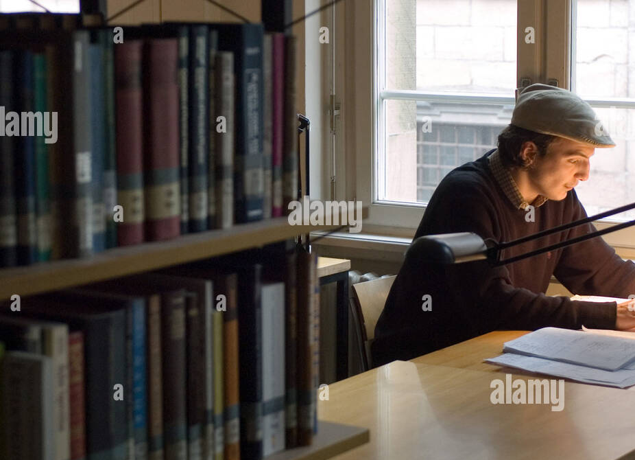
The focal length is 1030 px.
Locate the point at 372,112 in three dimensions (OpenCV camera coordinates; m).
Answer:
(0.20, -0.43, 3.79)

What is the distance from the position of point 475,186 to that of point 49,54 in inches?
71.1

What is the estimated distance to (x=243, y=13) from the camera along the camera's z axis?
152 inches

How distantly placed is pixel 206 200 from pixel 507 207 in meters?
1.70

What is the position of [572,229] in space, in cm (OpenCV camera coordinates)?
(77, 0, 310)

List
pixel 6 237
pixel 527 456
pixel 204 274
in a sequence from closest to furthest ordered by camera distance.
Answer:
pixel 6 237, pixel 204 274, pixel 527 456

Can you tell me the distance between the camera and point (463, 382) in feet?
7.22

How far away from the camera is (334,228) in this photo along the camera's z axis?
5.03 feet

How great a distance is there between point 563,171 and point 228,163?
5.52 feet

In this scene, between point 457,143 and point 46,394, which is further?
point 457,143

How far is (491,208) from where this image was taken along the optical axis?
280cm

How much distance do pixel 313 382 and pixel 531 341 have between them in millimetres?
1027

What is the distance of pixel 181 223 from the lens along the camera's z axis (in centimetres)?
132

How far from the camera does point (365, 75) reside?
149 inches

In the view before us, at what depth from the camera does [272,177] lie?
4.71ft

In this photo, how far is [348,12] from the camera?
3787 millimetres

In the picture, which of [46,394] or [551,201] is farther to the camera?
[551,201]

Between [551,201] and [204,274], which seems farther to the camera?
[551,201]

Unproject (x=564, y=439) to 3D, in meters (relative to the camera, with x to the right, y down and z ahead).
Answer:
(0.44, 0.37, 1.83)

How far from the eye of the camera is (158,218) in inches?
50.3

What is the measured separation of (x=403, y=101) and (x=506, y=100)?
40cm

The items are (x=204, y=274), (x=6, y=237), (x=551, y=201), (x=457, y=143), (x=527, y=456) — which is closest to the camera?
(x=6, y=237)

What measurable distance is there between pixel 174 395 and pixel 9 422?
23 cm
